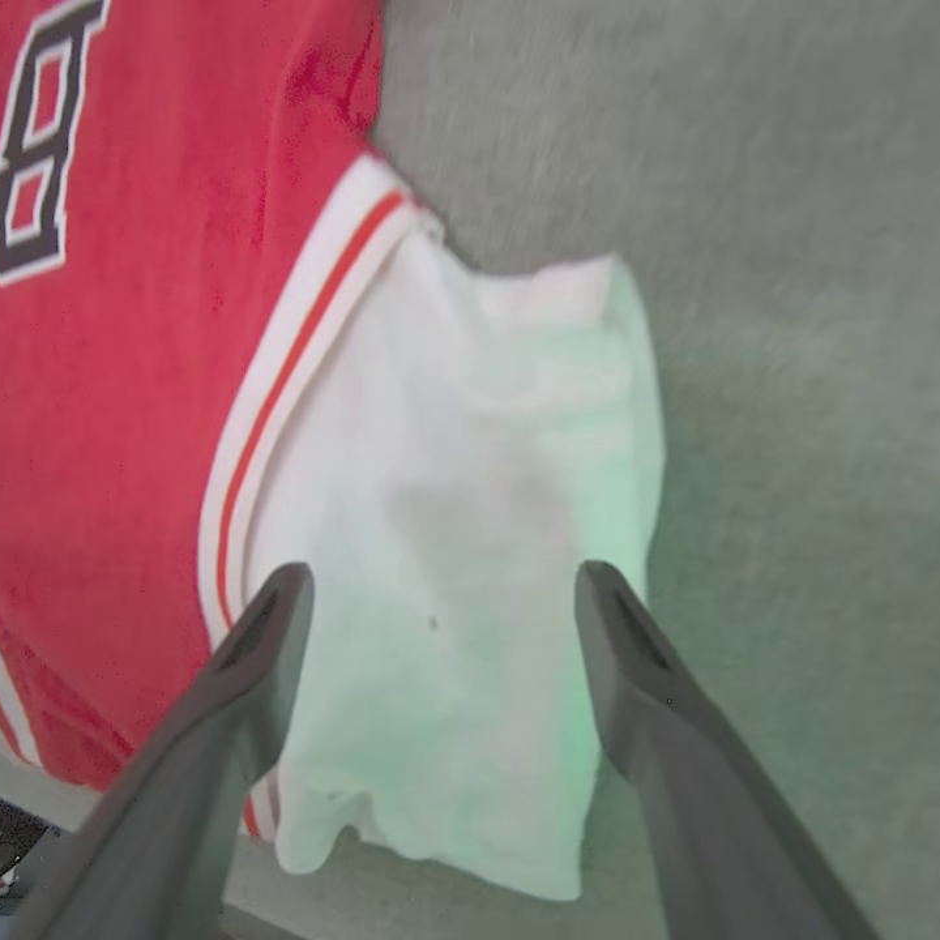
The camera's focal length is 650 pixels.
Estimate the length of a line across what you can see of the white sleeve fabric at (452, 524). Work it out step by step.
Physical size ≈ 13.8 cm
Opposite edges: (408, 857), (486, 277)
Apparent size = √((486 − 408)² + (857 − 277)²) = 585 px
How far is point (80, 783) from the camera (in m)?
0.184
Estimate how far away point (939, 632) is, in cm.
11.8
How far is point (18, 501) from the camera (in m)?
0.166
